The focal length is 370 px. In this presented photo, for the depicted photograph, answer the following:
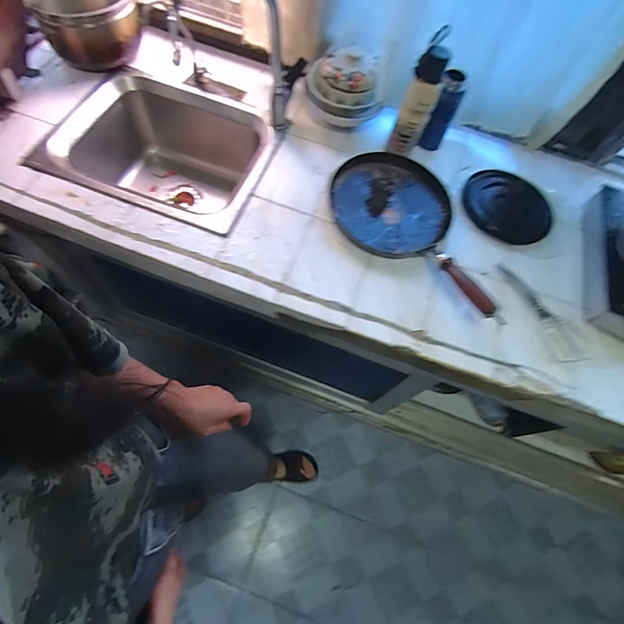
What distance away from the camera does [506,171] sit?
3.002ft

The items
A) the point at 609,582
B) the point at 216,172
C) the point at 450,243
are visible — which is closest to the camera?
the point at 450,243

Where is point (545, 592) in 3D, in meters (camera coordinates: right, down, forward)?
(0.713, 0.856, 1.171)

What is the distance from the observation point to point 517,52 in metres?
0.789

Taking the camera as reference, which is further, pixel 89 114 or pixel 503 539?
pixel 503 539

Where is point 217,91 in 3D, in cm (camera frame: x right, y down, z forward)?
(-24.3, -56.9, 92.9)

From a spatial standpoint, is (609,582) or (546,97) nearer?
(546,97)

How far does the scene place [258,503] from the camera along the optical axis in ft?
3.951

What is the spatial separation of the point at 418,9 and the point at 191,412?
0.931m

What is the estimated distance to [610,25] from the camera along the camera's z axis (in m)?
0.711

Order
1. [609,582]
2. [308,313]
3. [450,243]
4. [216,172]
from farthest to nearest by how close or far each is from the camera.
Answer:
[609,582], [216,172], [450,243], [308,313]

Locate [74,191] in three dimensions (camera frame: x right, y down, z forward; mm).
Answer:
(-507, -258, 773)

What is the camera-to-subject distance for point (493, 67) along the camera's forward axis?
0.823 meters

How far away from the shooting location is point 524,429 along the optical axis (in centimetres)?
122.6

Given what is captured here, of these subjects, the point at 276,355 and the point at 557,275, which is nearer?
the point at 557,275

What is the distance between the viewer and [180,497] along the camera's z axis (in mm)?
539

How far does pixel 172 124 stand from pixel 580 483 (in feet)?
5.504

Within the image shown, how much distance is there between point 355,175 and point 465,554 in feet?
3.907

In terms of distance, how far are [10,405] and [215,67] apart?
1.007 metres

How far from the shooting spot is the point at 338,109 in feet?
2.839

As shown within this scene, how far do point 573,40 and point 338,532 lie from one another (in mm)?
1407

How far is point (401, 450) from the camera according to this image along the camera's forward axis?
128.5cm

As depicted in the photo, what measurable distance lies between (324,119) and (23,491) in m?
0.907
